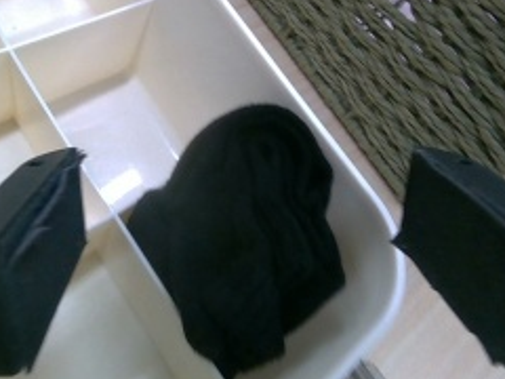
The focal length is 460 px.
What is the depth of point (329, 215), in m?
0.14
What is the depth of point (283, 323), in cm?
12.1
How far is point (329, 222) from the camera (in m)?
0.15
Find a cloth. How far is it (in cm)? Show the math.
Pixel: (228, 228)
Edge pixels: (197, 137), (297, 324)
Apparent size = sqrt((297 - 197)^2 + (324 - 137)^2) = 212 px
Actual size ≈ 5.8 cm
Depth = focal length * actual size / apparent size = 460 * 5.8 / 212 = 12.6 cm
